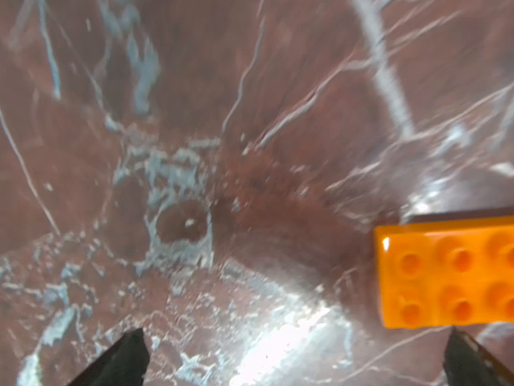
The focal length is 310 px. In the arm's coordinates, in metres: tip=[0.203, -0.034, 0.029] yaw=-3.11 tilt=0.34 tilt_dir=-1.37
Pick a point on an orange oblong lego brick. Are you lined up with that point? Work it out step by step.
Orange oblong lego brick: pixel (464, 272)
Where the gripper would land: (298, 304)
Gap right in the image: about 0.054 m
Gap up in the image: about 0.020 m
Image right, in the arm's axes = (cos(yaw), sin(yaw)) = (cos(-3.11), sin(-3.11)) = (-1.000, -0.032)
Image up, in the arm's axes = (-sin(yaw), cos(yaw)) = (0.032, -1.000)
Move = gap right * image right + gap up * image up = 0.054 * (-1.000, -0.032) + 0.020 * (0.032, -1.000) = (-0.053, -0.022) m
Goal = tip + move = (0.203, -0.034) + (-0.053, -0.022) = (0.150, -0.056) m
Length of the move = sqrt((-0.053)^2 + (-0.022)^2) = 0.057 m
Lined up (within 0.02 m)? 0.057 >= 0.02, so no
